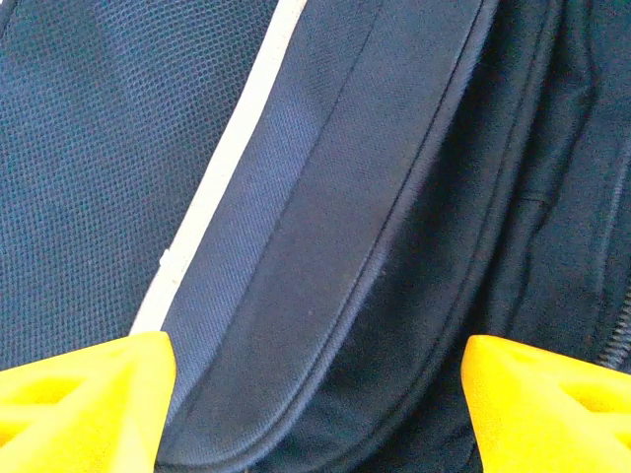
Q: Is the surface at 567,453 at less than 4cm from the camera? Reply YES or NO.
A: NO
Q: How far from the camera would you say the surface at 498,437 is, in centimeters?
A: 7.8
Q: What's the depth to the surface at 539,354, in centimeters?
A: 7.9
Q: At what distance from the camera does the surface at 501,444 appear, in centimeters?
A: 7.7
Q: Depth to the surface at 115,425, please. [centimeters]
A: 7.0
